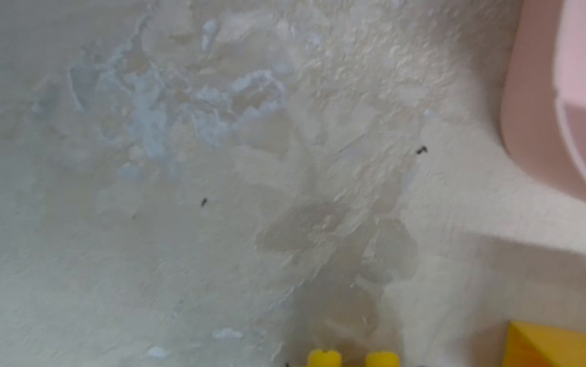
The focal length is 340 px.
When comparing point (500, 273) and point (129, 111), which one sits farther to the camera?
point (129, 111)

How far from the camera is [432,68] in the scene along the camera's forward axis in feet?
0.313

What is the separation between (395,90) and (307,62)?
0.090ft

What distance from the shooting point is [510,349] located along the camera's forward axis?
89mm

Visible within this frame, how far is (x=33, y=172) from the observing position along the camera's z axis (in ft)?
0.397

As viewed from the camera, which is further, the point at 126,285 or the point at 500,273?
the point at 126,285

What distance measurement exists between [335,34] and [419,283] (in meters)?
0.074

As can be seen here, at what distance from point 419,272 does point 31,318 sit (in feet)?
0.402

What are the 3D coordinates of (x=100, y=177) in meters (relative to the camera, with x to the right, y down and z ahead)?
(-0.058, -0.001, 0.117)

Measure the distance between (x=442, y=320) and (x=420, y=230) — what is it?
0.088 feet

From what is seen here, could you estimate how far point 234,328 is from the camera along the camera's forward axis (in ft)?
0.359

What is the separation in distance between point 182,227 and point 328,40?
2.72 inches

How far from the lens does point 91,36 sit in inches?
4.58

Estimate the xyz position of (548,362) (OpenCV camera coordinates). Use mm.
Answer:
(61, 40, 71)

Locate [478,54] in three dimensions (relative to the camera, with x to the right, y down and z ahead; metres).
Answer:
(0.054, -0.036, 0.092)

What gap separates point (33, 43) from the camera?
120 mm

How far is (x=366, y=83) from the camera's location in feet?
0.326

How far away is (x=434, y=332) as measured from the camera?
0.097 meters

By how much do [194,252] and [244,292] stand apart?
0.019 m

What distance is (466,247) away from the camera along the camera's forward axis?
0.094m
